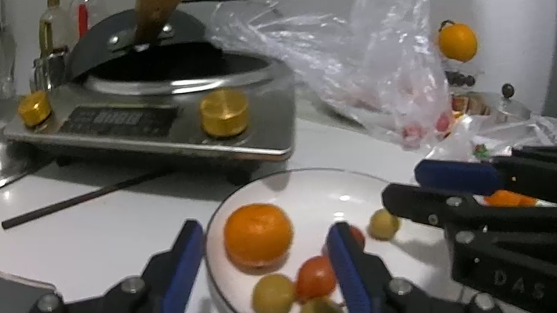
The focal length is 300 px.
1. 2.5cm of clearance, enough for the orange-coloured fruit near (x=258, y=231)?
No
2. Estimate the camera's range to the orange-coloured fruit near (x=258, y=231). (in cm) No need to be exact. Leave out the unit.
17
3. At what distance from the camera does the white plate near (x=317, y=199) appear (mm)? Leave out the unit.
252
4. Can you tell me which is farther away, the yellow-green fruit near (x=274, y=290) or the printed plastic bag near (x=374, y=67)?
printed plastic bag
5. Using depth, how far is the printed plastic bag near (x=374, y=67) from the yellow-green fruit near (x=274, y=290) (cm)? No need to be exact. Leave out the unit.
34
